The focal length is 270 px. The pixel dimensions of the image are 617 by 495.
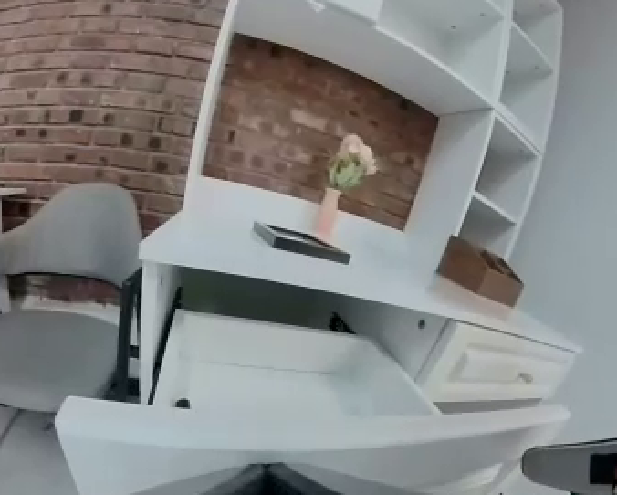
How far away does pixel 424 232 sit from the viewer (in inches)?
35.61

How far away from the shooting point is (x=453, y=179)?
2.754 ft

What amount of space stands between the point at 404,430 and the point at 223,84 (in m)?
0.936

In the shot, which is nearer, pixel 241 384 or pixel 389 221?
pixel 241 384

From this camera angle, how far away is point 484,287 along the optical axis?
650mm

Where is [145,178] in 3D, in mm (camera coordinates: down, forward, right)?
(-234, 769, -479)

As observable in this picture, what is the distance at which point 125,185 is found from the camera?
2.463ft

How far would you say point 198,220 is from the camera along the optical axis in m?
0.448

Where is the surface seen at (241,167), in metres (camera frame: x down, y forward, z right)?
(-0.254, 0.860, -0.198)

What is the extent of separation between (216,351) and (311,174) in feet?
2.305

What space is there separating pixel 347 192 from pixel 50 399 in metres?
0.996

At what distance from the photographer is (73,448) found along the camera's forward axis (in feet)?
0.216

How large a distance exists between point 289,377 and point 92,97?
937 millimetres

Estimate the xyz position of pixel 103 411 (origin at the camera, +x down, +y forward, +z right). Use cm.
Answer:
(6.2, 7.8, -8.3)

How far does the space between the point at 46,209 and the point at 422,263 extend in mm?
1117

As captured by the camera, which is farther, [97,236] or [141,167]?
[141,167]

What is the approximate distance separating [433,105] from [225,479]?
42.47 inches

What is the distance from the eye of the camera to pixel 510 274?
739mm

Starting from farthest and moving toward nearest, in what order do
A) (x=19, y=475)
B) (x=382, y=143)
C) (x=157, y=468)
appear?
(x=382, y=143)
(x=19, y=475)
(x=157, y=468)

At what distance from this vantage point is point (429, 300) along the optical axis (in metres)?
0.359

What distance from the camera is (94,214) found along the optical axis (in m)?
0.636

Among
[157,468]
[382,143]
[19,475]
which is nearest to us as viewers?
[157,468]

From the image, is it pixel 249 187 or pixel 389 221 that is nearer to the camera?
pixel 249 187
